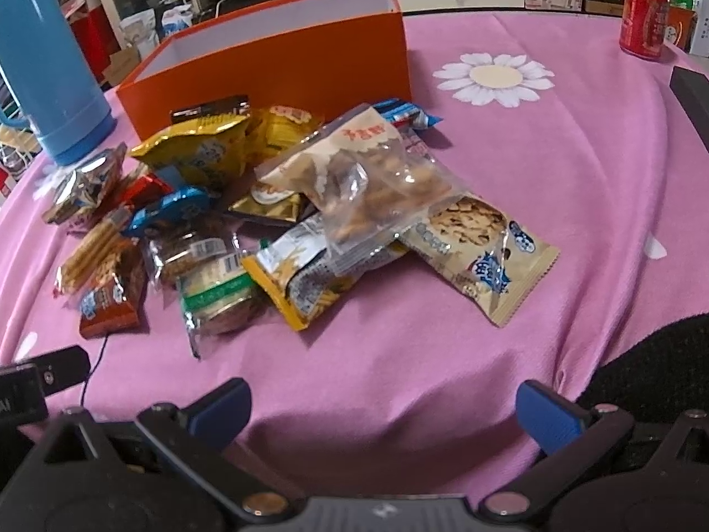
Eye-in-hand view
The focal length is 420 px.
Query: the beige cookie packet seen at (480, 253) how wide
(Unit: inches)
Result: 2.9 in
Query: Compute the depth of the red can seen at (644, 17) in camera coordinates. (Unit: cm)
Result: 37.7 cm
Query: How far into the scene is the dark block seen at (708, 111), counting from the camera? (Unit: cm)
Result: 29.2 cm
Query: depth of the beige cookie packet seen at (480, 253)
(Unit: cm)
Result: 22.9 cm
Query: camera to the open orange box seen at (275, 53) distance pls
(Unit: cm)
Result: 30.7 cm
